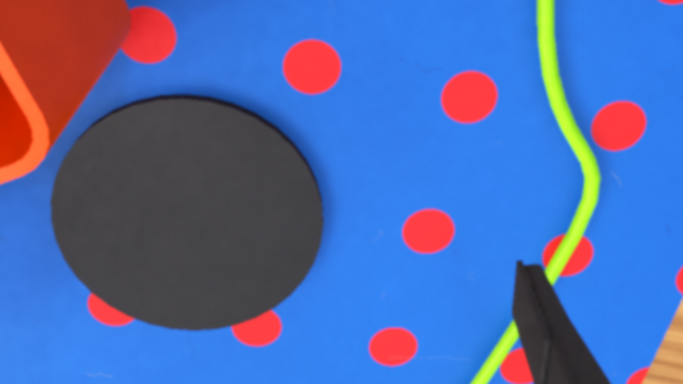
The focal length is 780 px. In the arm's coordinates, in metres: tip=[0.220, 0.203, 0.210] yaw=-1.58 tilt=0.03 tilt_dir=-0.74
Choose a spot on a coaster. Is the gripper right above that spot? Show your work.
Coaster: pixel (187, 212)
Going straight down, the gripper lands at: (257, 69)
Error right in the image: about -0.026 m
Error up in the image: about -0.047 m
Image right, in the arm's axes = (cos(yaw), sin(yaw)) = (cos(-1.58), sin(-1.58)) = (-0.009, -1.000)
Image up, in the arm's axes = (-sin(yaw), cos(yaw)) = (1.000, -0.009)
Move = error right * image right + error up * image up = -0.026 * (-0.009, -1.000) + (-0.047) * (1.000, -0.009) = (-0.047, 0.026) m
Goal = tip + move = (0.220, 0.203) + (-0.047, 0.026) = (0.173, 0.229) m
Length of the move = sqrt((-0.047)^2 + 0.026^2) = 0.054 m
Lined up (within 0.02 m)? 0.054 >= 0.02, so no
